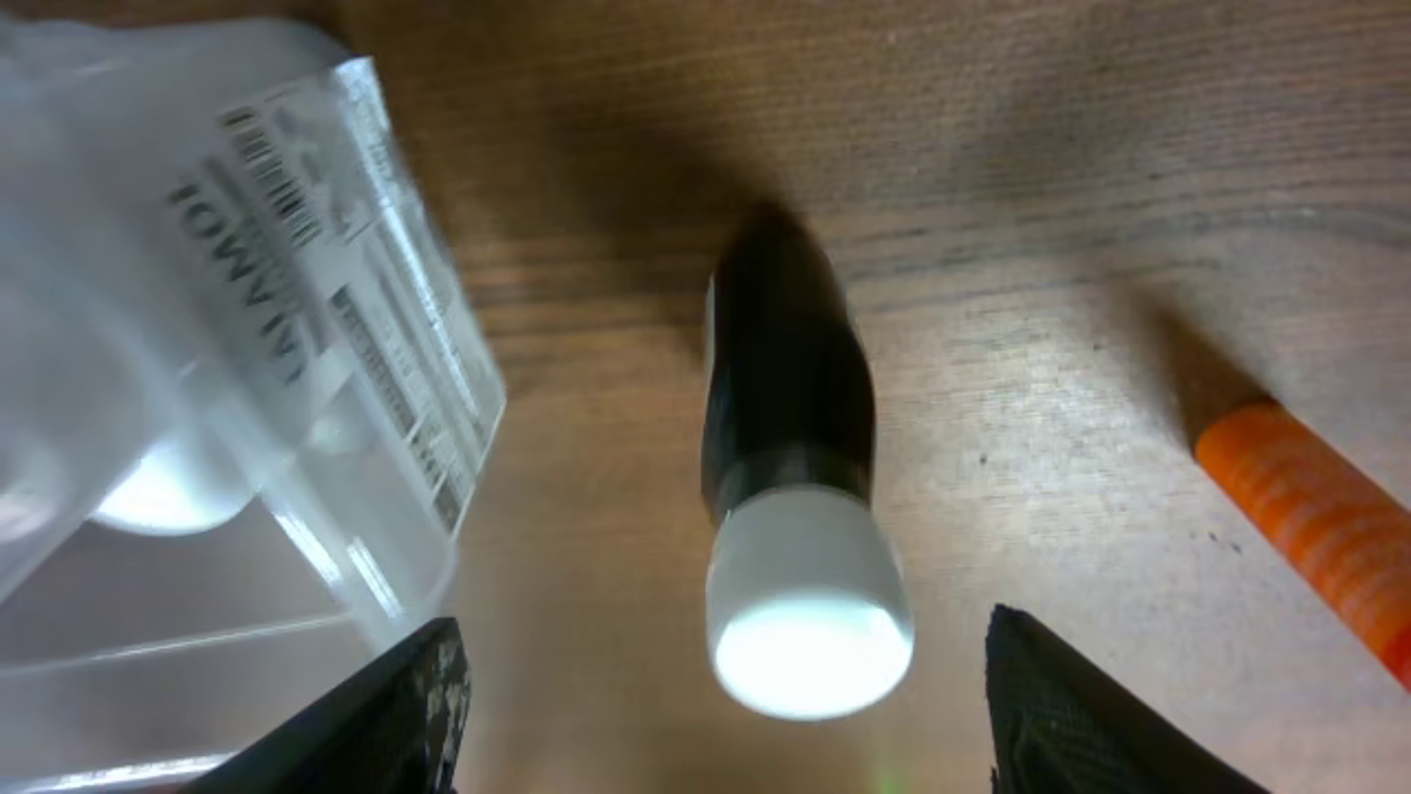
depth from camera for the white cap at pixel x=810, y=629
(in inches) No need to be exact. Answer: 4 inches or so.
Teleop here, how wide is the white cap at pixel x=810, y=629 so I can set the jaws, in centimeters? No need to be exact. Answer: That'd be about 3 centimeters.
